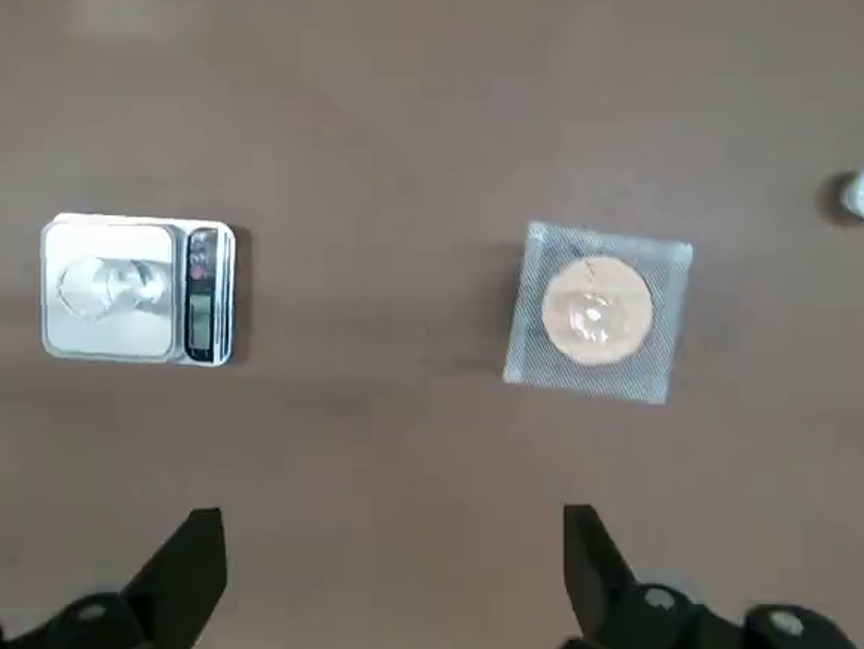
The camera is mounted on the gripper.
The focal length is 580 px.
To push the silver-grey square-panned balance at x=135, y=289 off the nearer of the photo's left and right edges, which side of it do I poke, left or right?
right
If a gripper is opened to exactly fit the silver-grey square-panned balance and then used on the round tan disc, would the opening be too narrow or too wide?
too wide
In a horizontally flipped copy of this image, which side of the silver-grey square-panned balance would the round tan disc be on, left or right?
left
